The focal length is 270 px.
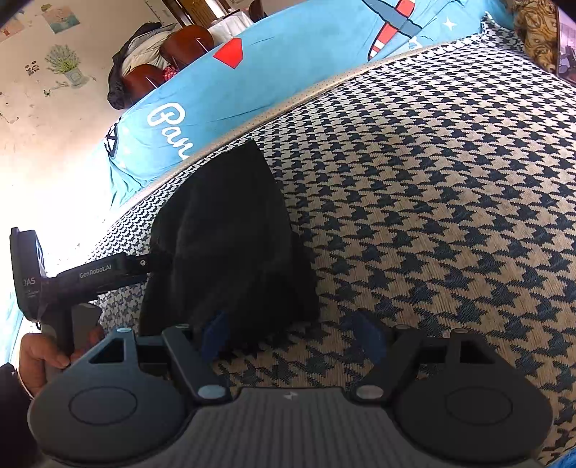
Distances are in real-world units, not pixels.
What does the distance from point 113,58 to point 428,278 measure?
195.6 cm

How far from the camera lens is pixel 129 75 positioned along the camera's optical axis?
1221mm

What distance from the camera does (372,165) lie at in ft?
0.758

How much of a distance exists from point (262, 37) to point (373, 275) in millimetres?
438

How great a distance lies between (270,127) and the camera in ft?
1.268

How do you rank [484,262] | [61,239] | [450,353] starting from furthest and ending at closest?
[61,239]
[484,262]
[450,353]

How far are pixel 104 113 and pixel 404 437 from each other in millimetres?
2073

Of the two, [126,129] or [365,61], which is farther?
[126,129]

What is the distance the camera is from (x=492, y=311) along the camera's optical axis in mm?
114

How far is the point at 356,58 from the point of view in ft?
1.196

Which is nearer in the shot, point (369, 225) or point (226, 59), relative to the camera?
point (369, 225)

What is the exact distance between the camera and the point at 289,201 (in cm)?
26.2

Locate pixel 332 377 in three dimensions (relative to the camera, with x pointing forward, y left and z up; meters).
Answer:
(0.143, -0.024, -0.074)

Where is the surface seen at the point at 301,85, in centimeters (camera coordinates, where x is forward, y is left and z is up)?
(39.8, -1.9, 28.2)

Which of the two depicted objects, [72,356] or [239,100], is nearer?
[72,356]

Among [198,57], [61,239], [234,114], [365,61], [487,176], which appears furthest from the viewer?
[198,57]

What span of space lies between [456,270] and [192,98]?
492 mm

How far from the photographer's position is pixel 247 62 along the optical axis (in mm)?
381

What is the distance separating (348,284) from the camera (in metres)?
0.175

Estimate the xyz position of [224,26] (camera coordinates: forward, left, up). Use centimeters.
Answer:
(131.3, 44.8, 152.3)

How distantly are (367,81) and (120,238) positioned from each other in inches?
20.20

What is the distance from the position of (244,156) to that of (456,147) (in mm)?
204

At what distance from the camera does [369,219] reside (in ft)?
0.652
